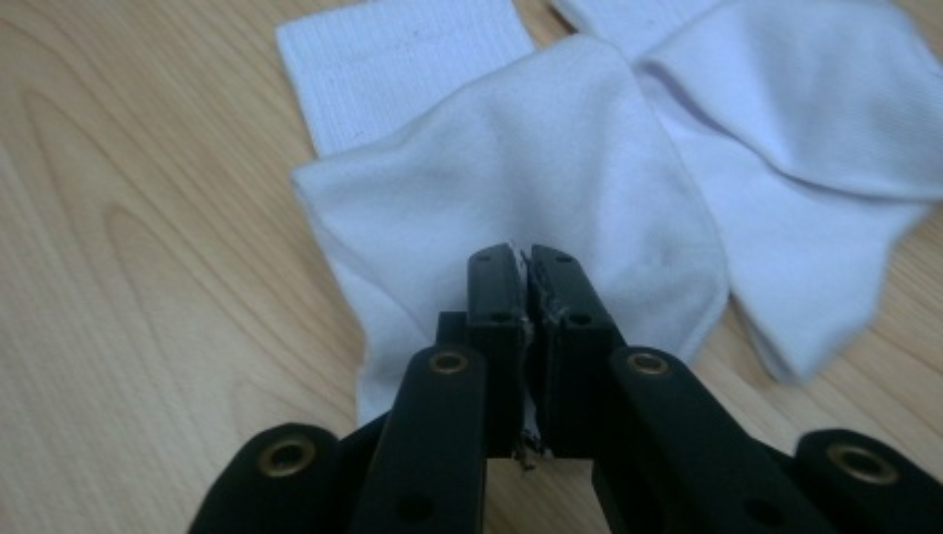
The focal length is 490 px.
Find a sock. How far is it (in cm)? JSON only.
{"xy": [534, 161], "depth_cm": 9.7}
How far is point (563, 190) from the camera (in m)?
0.096
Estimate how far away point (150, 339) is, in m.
0.111
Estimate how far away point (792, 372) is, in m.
0.112
